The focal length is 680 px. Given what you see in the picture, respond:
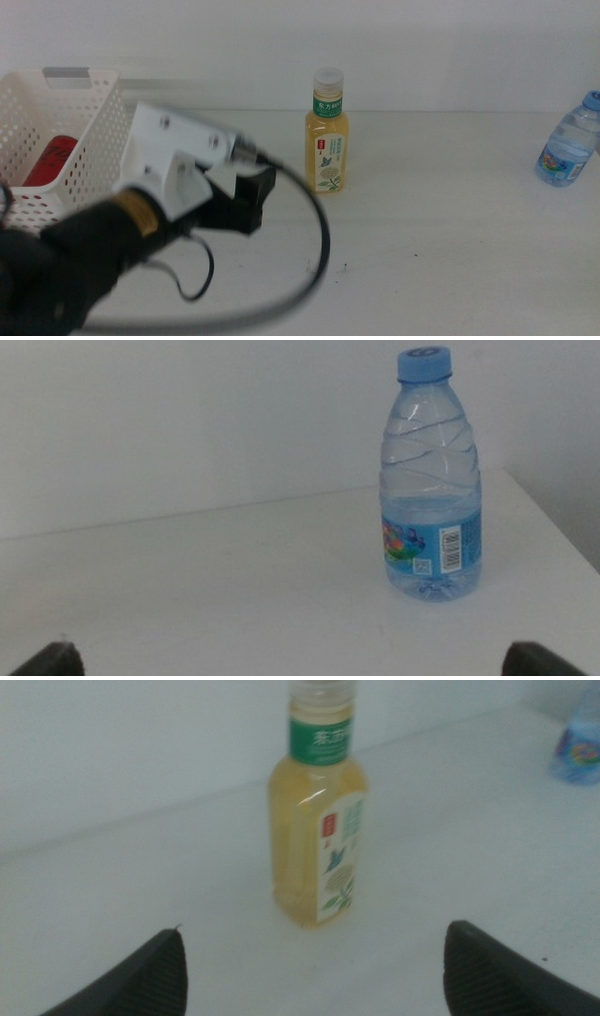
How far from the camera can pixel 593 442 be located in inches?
25.18

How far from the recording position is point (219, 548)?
0.567 m

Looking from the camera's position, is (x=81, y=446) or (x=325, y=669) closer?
(x=325, y=669)

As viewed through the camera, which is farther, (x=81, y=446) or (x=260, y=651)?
(x=81, y=446)

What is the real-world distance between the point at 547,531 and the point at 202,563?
0.270 metres

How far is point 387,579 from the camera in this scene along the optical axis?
19.64 inches

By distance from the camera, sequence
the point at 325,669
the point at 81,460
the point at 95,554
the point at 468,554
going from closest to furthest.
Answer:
the point at 325,669
the point at 468,554
the point at 95,554
the point at 81,460

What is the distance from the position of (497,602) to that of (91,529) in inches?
14.55

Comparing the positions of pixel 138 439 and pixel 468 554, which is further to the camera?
pixel 138 439

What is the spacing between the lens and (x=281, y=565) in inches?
20.92

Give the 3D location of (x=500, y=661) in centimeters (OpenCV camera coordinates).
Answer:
(11.6, 8.9, 40.2)

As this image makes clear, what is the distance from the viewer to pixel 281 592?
498 millimetres

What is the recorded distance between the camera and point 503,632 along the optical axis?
427 millimetres

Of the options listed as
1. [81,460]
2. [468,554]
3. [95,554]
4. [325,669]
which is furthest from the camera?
[81,460]

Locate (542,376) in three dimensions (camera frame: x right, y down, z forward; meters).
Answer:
(0.211, -0.115, 0.609)

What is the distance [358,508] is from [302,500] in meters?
0.056

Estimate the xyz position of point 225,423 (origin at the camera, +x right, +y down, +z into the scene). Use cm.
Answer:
(-6.8, -7.8, 61.2)

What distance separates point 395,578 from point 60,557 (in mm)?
298

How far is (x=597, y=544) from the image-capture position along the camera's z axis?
0.688m

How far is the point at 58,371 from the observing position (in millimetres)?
582

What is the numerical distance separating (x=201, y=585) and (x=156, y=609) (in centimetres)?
4.1

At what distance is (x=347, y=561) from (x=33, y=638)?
0.239 m

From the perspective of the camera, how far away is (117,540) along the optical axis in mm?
597
